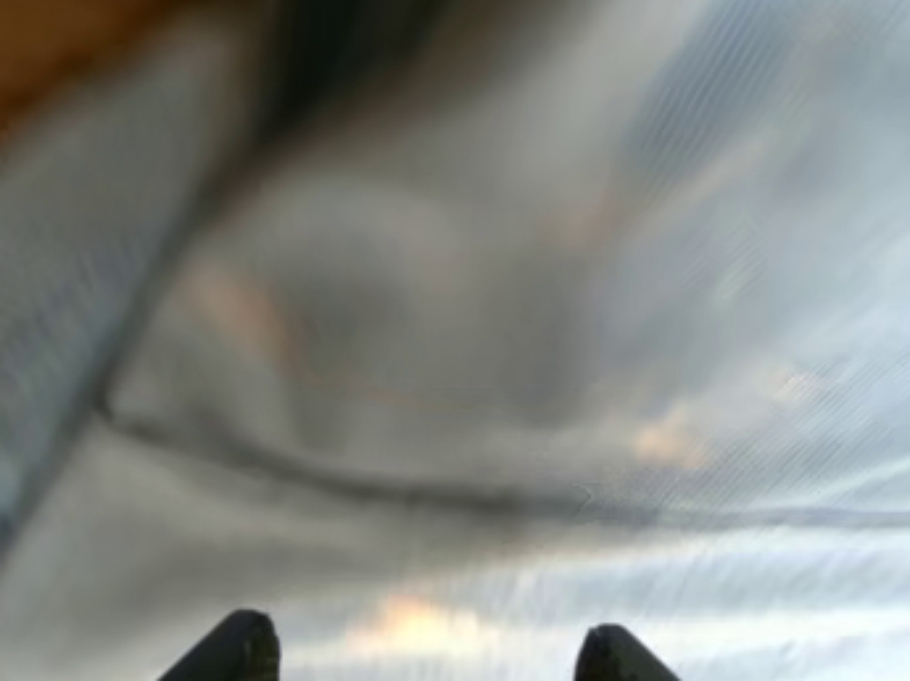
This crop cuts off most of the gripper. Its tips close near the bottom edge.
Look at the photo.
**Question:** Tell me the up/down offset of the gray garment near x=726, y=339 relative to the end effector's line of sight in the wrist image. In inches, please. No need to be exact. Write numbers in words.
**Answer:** one inch up

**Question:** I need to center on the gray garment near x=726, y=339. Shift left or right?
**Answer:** right

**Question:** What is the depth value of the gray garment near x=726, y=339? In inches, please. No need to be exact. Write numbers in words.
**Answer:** four inches

